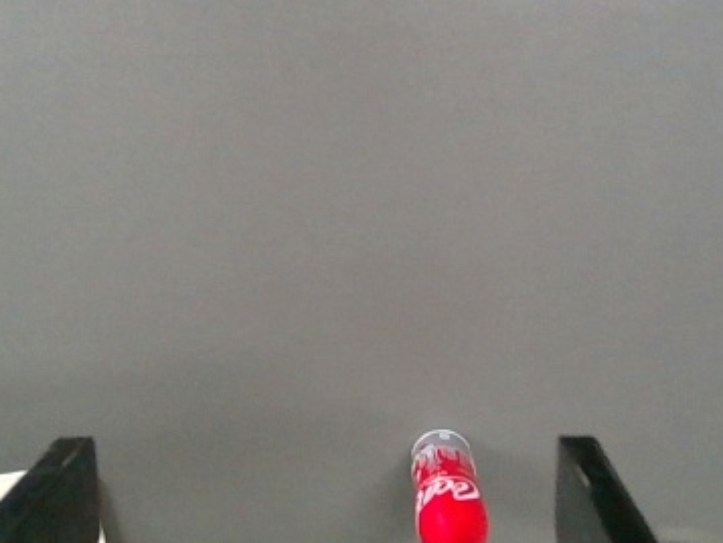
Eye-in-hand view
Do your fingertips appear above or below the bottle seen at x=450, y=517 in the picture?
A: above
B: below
A
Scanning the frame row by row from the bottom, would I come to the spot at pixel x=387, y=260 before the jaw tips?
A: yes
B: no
B
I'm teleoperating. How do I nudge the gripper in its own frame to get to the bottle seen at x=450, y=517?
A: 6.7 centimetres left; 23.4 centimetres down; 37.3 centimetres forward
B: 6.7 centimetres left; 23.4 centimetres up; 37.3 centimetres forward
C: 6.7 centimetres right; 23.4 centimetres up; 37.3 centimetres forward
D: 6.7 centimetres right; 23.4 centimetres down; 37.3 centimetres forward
D
